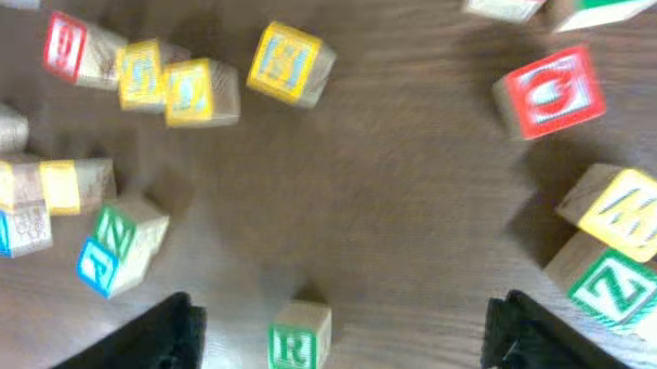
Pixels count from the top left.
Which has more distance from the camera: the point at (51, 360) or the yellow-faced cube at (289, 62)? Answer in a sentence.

That would be the point at (51, 360).

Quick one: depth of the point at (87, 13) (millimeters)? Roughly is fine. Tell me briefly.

Around 245 mm.

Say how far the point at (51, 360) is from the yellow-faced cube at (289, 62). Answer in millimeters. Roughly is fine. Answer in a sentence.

My estimate is 336 mm.

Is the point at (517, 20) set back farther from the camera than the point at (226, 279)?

No.

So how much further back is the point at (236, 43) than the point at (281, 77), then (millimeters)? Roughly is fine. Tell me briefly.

Roughly 37 mm.

